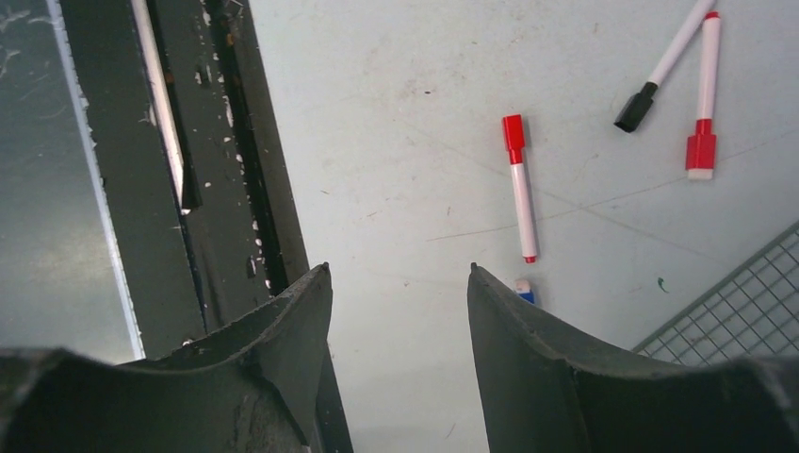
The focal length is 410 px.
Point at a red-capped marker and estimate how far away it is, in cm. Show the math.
Location: (512, 122)
Endpoints: (511, 116), (533, 263)
Size in pixels = sqrt((533 - 511)**2 + (263 - 116)**2) = 149 px
Physical size ~ 10.4 cm
Depth = focal length * physical size / size in pixels = 410 * 10.4 / 149 = 28.6 cm
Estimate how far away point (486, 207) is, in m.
0.299
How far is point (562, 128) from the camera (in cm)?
29.0
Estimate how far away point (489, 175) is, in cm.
29.8
